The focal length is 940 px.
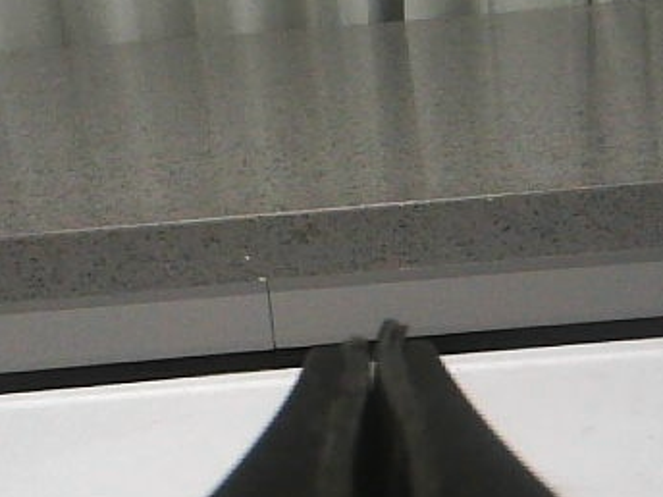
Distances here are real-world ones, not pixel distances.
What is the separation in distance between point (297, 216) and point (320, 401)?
16.40 inches

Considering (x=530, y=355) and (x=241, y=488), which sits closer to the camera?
(x=241, y=488)

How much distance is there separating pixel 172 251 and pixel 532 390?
0.211m

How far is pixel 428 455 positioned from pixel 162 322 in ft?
1.560

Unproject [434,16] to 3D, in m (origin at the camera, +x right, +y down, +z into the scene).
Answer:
(0.123, -0.277, 1.111)

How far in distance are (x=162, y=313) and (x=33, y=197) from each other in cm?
11.9

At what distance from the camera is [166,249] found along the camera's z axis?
53.0 centimetres

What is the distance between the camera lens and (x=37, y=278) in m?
0.539

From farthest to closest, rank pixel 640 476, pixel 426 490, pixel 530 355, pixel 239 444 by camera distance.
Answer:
pixel 530 355
pixel 239 444
pixel 640 476
pixel 426 490

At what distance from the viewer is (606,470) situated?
44.0 cm

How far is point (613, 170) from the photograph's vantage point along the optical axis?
53.0 centimetres

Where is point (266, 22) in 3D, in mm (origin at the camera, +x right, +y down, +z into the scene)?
(-78, -272, 1124)

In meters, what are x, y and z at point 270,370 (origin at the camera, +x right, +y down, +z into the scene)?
(-0.035, 0.071, 0.560)

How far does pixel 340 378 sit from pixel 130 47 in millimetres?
1055

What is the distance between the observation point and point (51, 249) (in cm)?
53.1

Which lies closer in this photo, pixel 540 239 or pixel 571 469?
pixel 571 469

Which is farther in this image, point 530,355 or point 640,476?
point 530,355

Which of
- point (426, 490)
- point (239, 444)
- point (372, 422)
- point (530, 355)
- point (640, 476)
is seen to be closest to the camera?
point (426, 490)

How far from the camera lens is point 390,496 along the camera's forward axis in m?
0.100

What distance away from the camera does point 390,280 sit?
538mm

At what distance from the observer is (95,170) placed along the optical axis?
2.097 ft

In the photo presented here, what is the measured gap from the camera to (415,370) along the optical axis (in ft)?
0.365

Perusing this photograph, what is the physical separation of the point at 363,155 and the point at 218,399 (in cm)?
18.2
